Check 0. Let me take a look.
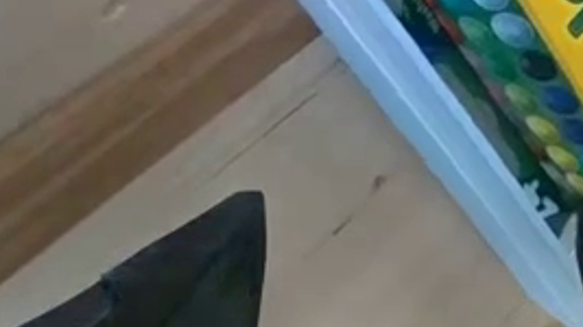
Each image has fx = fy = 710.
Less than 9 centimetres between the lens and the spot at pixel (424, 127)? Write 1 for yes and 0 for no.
0
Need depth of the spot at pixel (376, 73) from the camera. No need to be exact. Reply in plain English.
Estimated at 13 centimetres.
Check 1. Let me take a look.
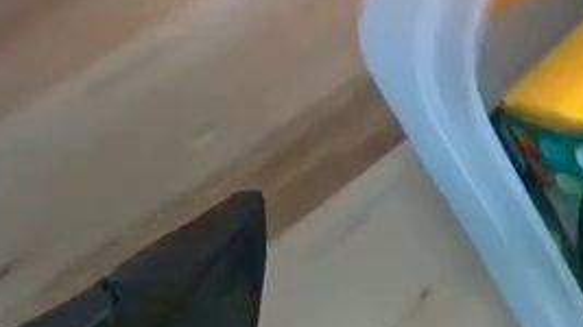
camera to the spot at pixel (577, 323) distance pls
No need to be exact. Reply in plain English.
Depth: 14 centimetres.
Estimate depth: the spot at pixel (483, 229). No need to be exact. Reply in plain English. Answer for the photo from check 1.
Depth: 14 centimetres.
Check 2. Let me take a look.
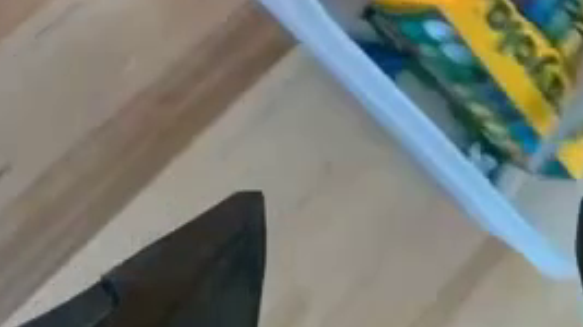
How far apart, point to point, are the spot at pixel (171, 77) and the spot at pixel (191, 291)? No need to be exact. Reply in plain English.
The distance is about 10 centimetres.
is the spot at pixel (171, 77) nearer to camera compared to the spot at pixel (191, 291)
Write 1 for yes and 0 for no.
0
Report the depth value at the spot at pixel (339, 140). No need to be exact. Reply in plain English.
The spot at pixel (339, 140) sits about 19 centimetres away.
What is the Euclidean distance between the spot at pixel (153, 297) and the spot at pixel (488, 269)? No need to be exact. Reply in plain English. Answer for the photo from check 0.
Estimated: 10 centimetres.
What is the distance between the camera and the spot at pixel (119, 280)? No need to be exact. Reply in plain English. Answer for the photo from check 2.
Estimated at 8 centimetres.
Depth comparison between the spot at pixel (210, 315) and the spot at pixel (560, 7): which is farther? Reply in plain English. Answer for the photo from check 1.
The spot at pixel (560, 7) is farther.
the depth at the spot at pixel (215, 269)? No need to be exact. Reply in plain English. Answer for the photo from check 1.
8 centimetres or so.
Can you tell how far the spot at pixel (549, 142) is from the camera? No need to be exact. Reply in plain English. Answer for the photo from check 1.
Depth: 13 centimetres.
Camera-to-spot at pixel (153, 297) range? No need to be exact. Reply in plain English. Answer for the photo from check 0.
Somewhere near 7 centimetres.
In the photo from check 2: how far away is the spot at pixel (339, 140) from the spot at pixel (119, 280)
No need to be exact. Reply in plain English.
approx 11 centimetres
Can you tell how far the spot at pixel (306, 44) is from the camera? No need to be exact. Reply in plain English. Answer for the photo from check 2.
Close to 17 centimetres.
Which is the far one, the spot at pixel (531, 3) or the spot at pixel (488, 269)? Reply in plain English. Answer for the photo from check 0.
That's the spot at pixel (488, 269).
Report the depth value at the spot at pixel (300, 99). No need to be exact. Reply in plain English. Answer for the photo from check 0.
Maybe 13 centimetres.
